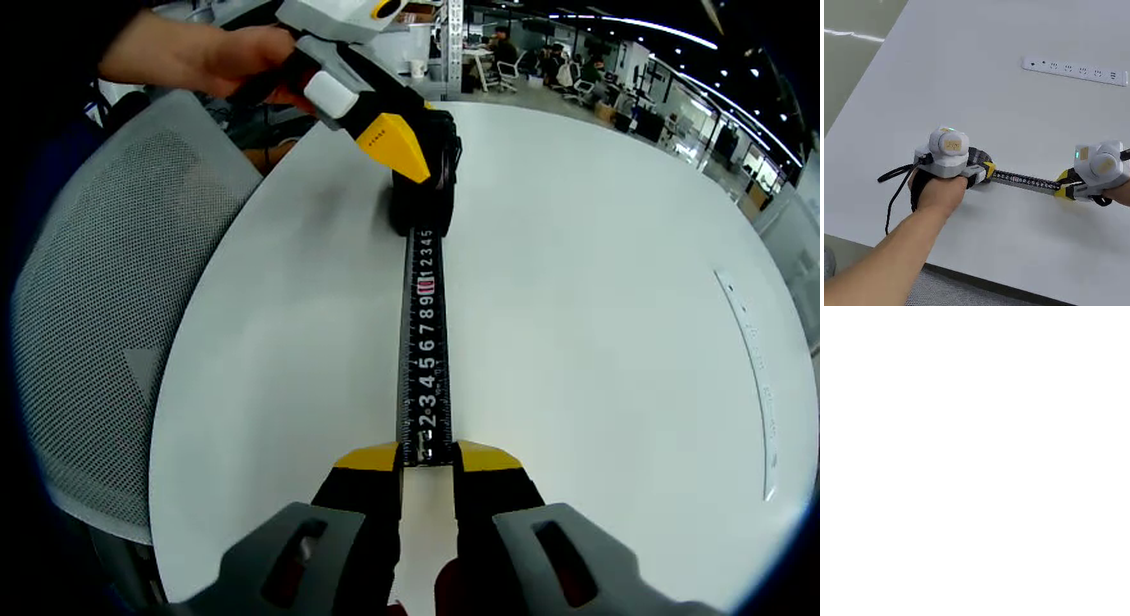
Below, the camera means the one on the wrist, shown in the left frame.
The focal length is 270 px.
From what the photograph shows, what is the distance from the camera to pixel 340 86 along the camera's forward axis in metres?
0.109

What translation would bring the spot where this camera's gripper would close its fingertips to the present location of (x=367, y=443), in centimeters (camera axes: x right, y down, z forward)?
(-3.2, 0.5, 0.4)

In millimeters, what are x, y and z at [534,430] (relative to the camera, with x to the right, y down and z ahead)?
(61, 63, 129)

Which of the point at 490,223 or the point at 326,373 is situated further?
the point at 490,223

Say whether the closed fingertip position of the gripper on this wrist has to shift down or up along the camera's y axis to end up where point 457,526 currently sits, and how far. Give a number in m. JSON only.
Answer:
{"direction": "down", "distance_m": 0.044}

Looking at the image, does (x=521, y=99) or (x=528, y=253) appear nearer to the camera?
(x=528, y=253)

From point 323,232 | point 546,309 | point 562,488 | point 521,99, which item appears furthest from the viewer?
point 521,99

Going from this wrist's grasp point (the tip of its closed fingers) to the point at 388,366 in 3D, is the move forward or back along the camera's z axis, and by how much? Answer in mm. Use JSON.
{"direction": "forward", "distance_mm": 26}

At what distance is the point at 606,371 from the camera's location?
142 mm

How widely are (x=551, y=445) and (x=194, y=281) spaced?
0.341 m

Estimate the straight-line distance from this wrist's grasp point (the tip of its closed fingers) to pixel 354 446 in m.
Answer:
0.040

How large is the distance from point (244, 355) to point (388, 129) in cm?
17.0

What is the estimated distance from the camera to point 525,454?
0.123 metres

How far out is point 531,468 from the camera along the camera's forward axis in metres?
0.118

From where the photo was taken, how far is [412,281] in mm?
161

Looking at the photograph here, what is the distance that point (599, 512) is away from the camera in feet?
0.321

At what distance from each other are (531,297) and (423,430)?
0.371 ft

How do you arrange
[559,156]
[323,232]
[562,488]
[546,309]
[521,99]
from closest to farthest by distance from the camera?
[562,488] < [546,309] < [323,232] < [559,156] < [521,99]

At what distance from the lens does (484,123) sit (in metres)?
0.343

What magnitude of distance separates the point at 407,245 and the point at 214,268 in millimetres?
189

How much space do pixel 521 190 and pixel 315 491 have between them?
11.56 inches

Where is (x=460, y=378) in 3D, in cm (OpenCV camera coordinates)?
(2.2, 3.5, 14.7)

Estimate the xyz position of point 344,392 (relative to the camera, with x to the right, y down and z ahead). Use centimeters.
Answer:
(-4.3, 4.3, 14.4)

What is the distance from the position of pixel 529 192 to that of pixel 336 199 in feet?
0.622

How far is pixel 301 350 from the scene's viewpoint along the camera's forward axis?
158 mm

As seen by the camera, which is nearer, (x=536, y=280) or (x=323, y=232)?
(x=536, y=280)

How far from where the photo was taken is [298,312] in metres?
0.172
